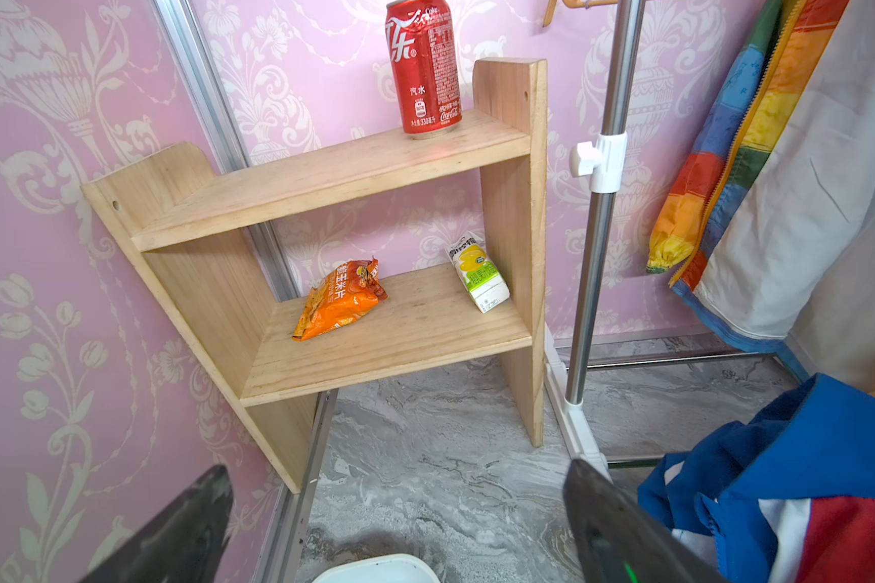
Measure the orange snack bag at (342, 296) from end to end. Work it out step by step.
True span ~ 14.3 cm
Endpoints: (294, 331), (377, 272)
Span in pixels = sqrt((377 - 294)**2 + (331 - 272)**2) = 102 px
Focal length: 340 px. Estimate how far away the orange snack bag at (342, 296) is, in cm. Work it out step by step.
Distance from the camera = focal length * true span / span in pixels = 340 * 14.3 / 102 = 47.7 cm
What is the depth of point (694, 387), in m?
0.553
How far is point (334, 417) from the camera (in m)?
0.630
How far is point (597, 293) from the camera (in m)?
0.403
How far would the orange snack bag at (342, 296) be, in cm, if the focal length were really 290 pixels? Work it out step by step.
Distance from the camera = focal length * true span / span in pixels = 290 * 14.3 / 102 = 40.7 cm
